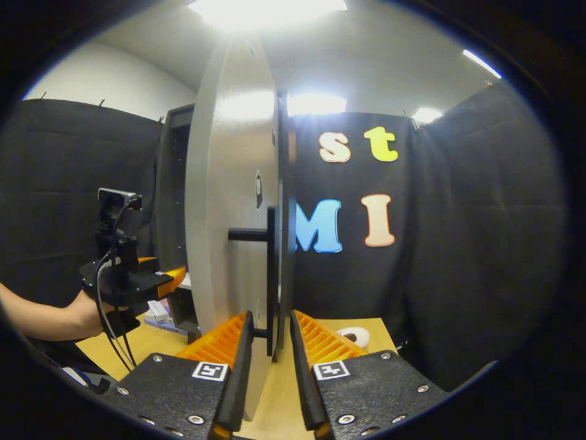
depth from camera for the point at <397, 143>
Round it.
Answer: Approximately 103 centimetres.
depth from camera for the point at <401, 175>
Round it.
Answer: Approximately 98 centimetres.
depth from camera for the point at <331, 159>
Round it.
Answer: Approximately 106 centimetres.
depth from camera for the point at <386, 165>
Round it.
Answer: Approximately 102 centimetres.
